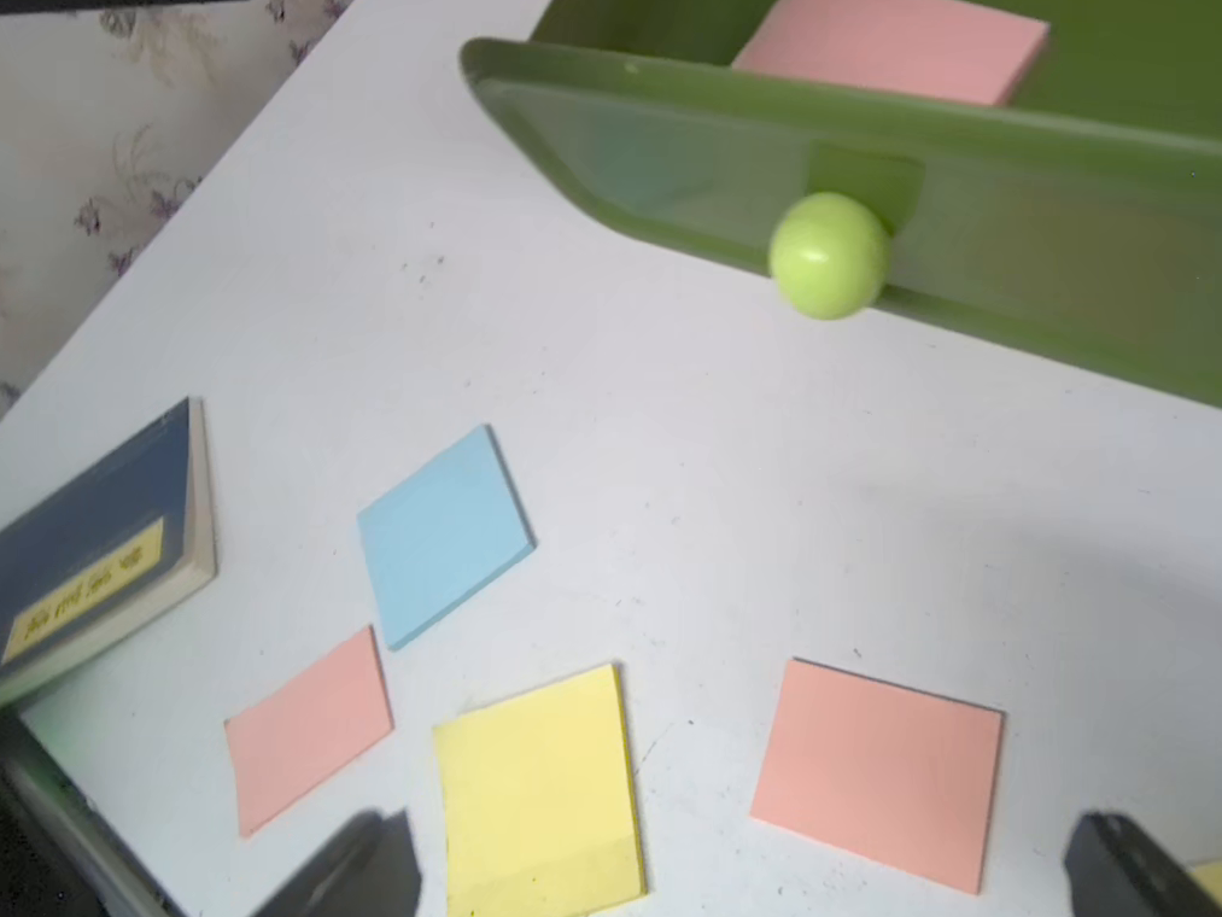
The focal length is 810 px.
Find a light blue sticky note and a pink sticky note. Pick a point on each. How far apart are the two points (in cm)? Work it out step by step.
Light blue sticky note: pixel (443, 532), depth ≈ 38.4 cm
Pink sticky note: pixel (877, 769), depth ≈ 27.6 cm
Offset in the image plane ≈ 19.3 cm
Depth offset = 38.4 - 27.6 = 10.8 cm
Distance = sqrt(offset in the image plane^2 + depth offset^2) = sqrt(19.3^2 + 10.8^2) = 22.1 cm
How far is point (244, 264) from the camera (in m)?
0.561
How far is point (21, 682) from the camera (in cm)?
41.1
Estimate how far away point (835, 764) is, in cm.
28.1
